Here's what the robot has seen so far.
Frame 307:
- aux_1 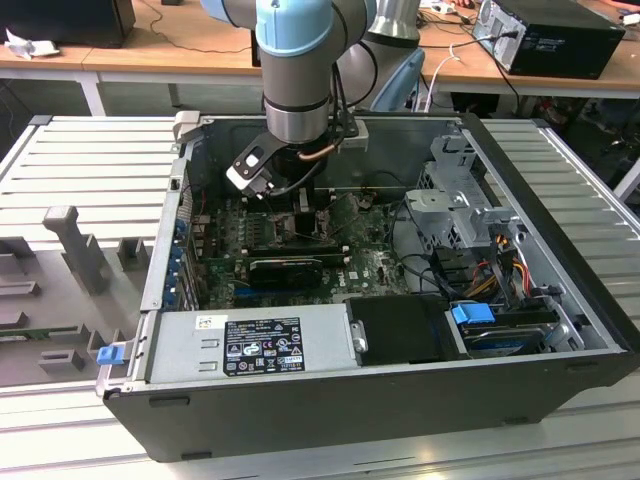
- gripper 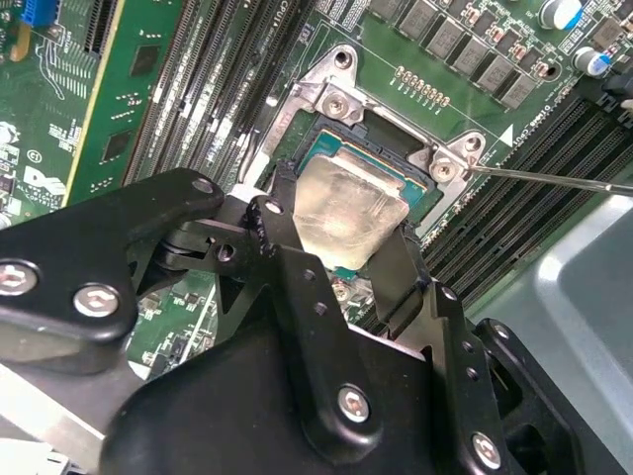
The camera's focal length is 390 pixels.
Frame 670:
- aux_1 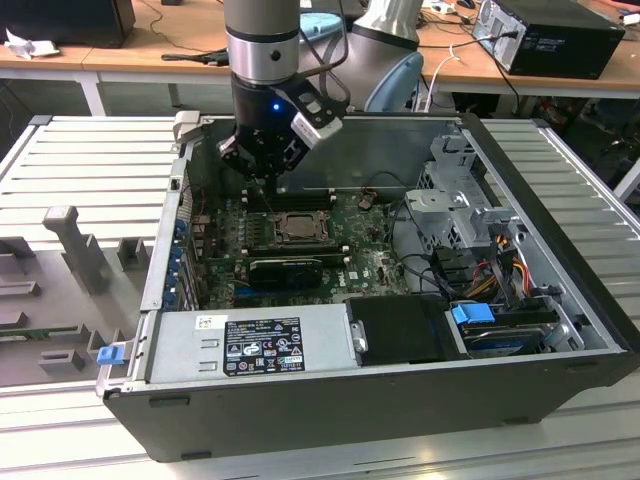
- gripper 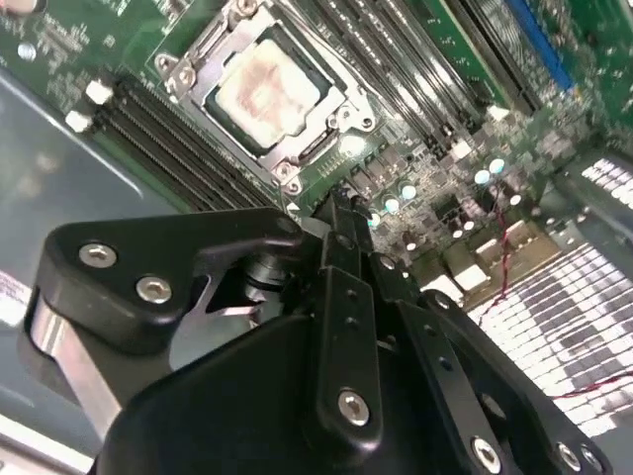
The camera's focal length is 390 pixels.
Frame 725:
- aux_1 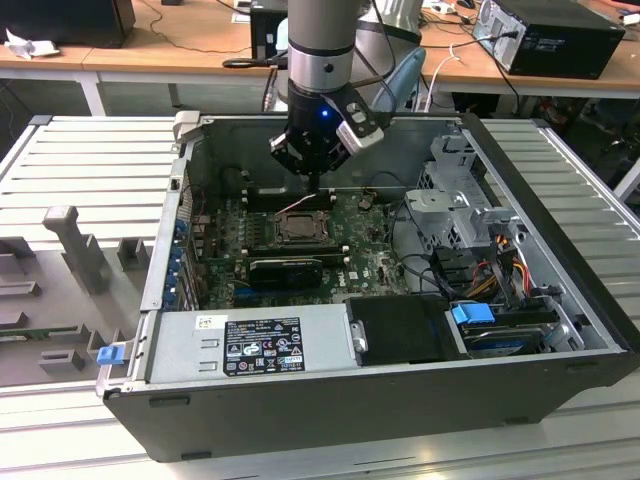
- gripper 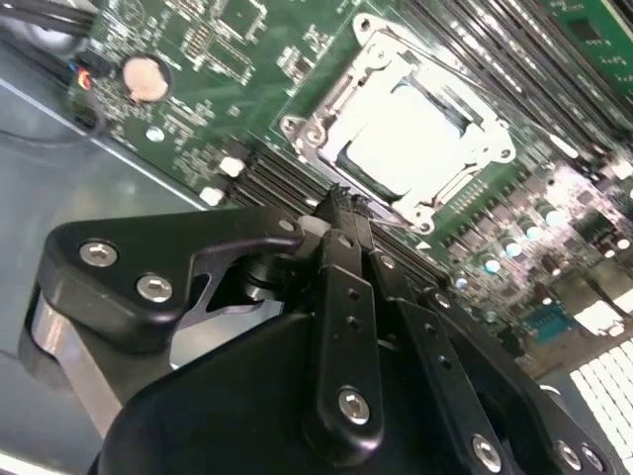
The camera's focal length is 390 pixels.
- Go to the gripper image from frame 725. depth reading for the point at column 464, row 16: 0.164 metres.
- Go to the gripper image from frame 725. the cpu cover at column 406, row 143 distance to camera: 0.187 metres.
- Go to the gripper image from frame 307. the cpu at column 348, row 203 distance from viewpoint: 0.142 metres.
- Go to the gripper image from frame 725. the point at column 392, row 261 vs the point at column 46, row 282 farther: The point at column 392, row 261.
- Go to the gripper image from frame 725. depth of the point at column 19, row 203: 0.198 metres.
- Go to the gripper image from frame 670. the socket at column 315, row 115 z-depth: 0.204 metres.
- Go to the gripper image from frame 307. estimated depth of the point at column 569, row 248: 0.165 metres.
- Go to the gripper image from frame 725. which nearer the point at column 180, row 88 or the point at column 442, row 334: The point at column 442, row 334.
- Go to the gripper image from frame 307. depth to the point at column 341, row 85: 0.127 metres.
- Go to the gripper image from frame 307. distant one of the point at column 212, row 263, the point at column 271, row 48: The point at column 271, row 48.
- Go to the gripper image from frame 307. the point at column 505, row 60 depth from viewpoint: 0.123 metres.
